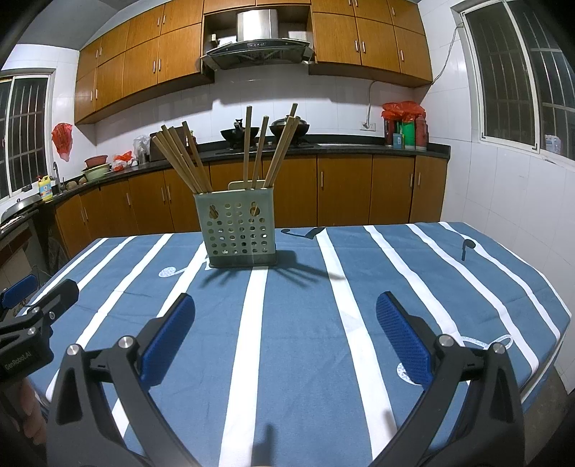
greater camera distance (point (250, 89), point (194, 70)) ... Point (250, 89)
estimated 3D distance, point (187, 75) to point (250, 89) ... 0.6 m
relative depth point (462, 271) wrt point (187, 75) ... -1.0 m
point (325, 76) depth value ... 1.7 m
